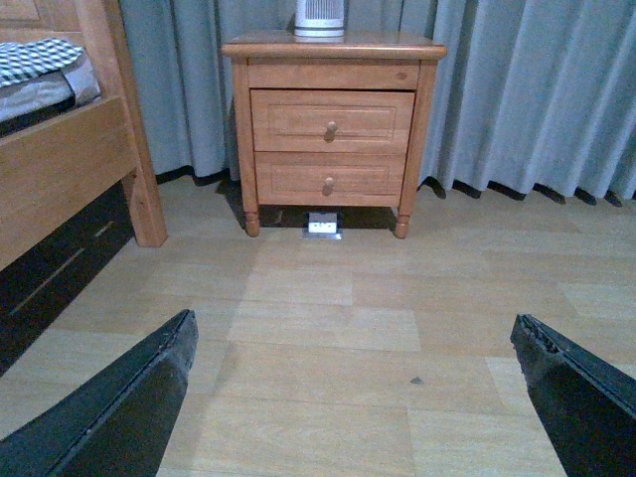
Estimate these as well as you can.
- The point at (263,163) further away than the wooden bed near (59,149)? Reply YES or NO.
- YES.
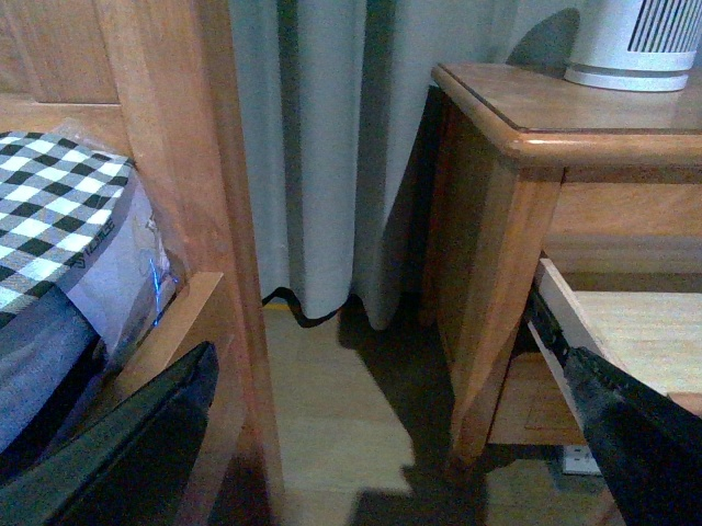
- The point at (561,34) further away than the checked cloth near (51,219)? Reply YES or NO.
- YES.
